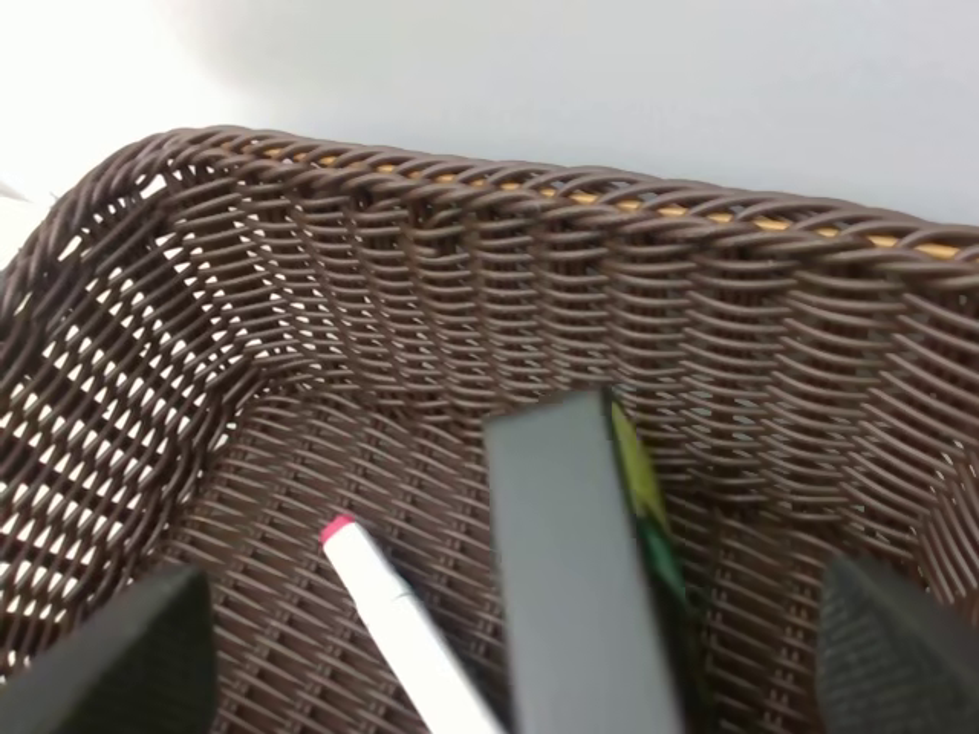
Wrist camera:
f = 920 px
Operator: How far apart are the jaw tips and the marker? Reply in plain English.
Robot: About 14.3 cm from the marker.
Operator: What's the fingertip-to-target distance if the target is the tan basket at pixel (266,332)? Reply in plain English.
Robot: Estimated at 21.2 cm.
